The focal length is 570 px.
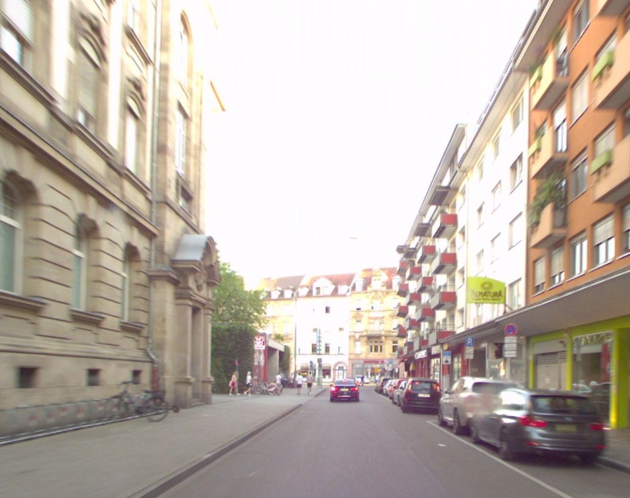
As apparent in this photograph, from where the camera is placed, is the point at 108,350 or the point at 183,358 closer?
the point at 108,350

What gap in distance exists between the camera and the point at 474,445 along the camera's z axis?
1248 cm

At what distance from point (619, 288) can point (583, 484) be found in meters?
7.22

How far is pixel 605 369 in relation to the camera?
19029 millimetres

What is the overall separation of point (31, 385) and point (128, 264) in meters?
8.21

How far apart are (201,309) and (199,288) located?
1.57 meters

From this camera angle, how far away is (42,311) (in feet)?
46.4

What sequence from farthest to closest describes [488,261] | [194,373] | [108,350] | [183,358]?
[488,261] > [194,373] > [183,358] > [108,350]

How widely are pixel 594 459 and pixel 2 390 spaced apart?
12037 millimetres

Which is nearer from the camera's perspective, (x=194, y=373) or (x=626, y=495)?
(x=626, y=495)

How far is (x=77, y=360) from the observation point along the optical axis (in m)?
15.2

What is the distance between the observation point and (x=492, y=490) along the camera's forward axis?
7.21 metres

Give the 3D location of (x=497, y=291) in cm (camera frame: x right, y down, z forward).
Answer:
(785, 181, 2410)

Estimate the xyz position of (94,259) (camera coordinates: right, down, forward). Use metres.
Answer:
(-6.64, 0.42, 17.76)

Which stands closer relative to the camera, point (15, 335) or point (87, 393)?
point (15, 335)

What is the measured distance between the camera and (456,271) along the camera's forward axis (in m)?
41.3

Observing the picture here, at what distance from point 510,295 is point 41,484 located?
25026mm

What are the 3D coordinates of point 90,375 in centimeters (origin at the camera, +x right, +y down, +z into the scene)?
(-651, 365, 1632)

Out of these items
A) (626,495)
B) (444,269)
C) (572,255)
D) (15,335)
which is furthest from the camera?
(444,269)

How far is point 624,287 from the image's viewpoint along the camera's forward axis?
13.6 metres

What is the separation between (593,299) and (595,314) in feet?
4.17

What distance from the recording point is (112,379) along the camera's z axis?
1727 centimetres

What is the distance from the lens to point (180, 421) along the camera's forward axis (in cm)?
1682
